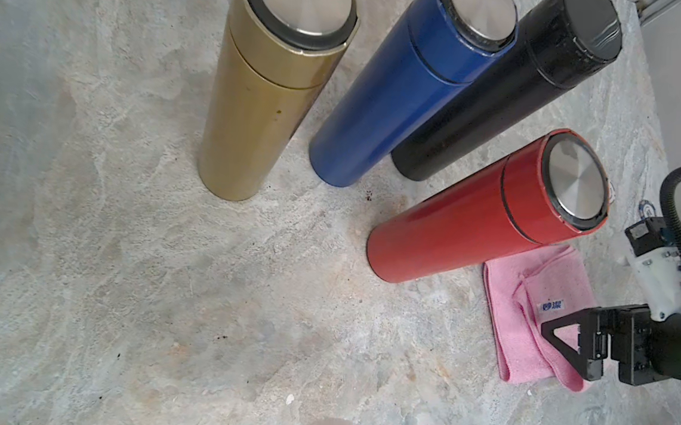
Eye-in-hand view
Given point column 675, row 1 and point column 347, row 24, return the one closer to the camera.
point column 347, row 24

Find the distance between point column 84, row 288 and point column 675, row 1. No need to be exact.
102 centimetres

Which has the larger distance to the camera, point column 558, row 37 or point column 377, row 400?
point column 377, row 400

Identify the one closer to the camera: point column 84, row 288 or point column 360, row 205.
point column 84, row 288

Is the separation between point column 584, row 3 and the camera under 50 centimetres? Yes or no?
yes

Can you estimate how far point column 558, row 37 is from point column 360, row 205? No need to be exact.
23 centimetres

